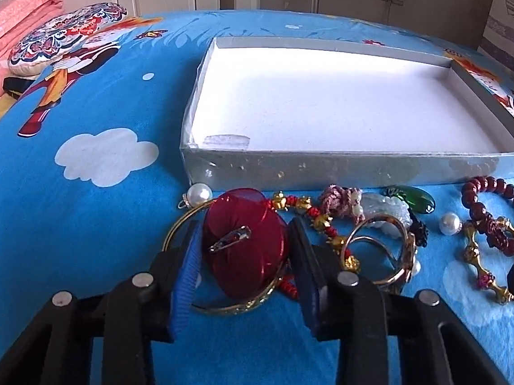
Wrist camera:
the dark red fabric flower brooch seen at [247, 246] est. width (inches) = 1.5
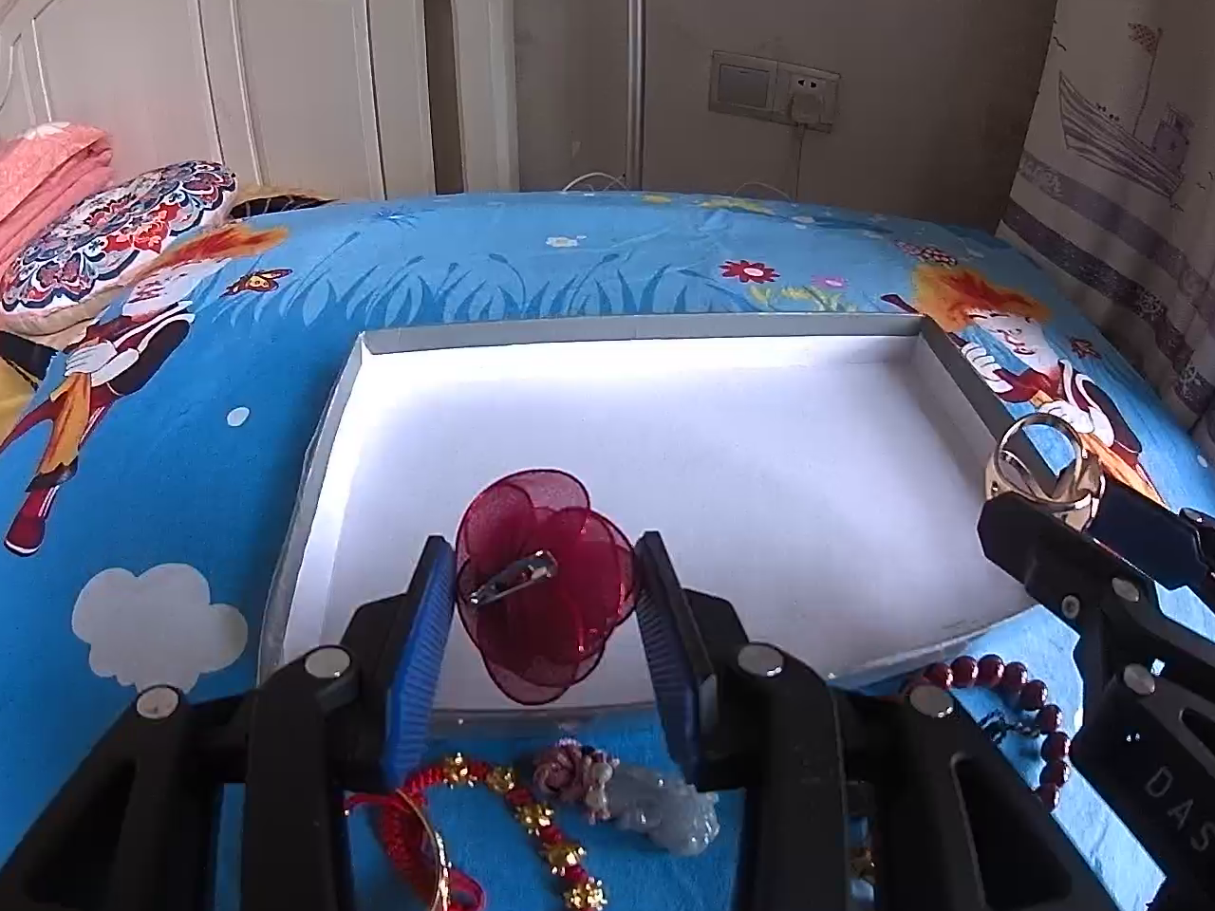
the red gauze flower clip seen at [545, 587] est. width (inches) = 1.5
